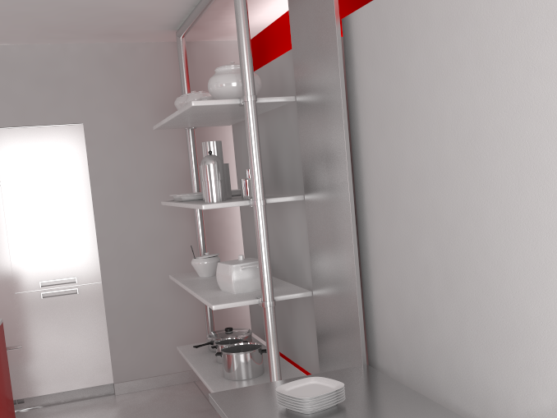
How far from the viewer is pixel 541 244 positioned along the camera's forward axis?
6.56ft

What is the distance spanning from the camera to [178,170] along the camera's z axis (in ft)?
18.5

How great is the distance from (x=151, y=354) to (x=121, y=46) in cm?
231

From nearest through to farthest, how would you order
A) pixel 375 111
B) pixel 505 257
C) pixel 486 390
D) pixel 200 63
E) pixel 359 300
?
1. pixel 505 257
2. pixel 486 390
3. pixel 375 111
4. pixel 359 300
5. pixel 200 63

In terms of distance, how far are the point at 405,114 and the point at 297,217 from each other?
4.81 feet

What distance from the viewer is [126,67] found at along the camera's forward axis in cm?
551

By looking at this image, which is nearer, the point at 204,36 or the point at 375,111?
the point at 375,111

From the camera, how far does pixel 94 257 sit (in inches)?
215

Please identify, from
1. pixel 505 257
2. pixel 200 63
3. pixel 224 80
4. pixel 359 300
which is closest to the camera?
pixel 505 257

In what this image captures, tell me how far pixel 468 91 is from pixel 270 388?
1.44 m

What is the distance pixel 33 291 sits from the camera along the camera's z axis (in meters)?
5.34

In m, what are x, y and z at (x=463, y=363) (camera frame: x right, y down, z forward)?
(0.64, 0.54, 2.47)

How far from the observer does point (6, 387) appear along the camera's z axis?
4.00 meters

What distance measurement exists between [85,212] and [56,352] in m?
1.05

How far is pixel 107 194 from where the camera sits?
5477 mm

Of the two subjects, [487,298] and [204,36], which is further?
[204,36]

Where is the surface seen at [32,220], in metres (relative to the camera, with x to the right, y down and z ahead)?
(-1.75, 0.09, 5.34)

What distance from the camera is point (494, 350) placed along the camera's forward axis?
227 cm

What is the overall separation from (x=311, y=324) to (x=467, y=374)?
1.65 m

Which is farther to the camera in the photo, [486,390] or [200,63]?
[200,63]

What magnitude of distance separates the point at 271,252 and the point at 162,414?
1368 millimetres

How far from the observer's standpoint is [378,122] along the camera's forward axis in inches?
116

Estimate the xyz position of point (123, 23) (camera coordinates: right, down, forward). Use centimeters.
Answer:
(-100, -120, 485)
